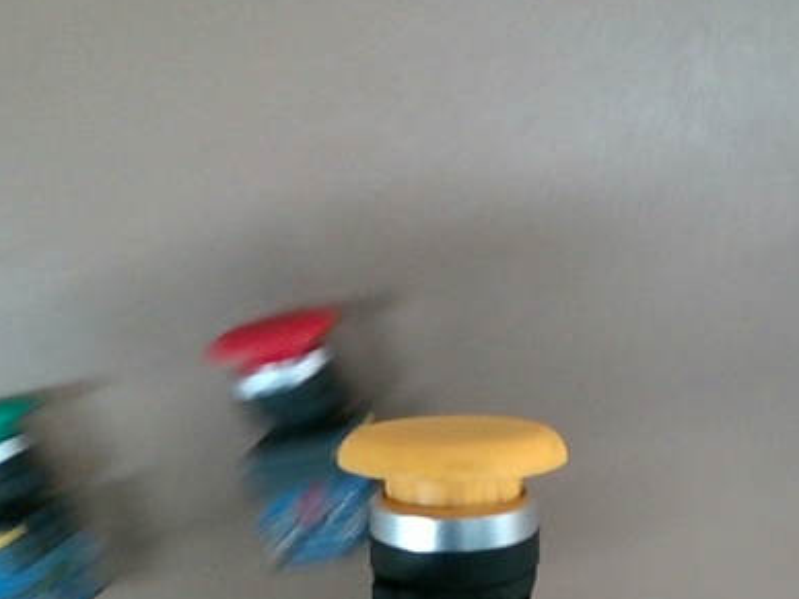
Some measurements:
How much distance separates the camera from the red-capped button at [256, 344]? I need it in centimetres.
25.0 centimetres

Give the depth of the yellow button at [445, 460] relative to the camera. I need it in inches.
5.2 inches

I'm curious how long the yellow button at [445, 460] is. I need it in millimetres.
40 millimetres

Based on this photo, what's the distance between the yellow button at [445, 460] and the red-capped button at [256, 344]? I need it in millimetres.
137 millimetres

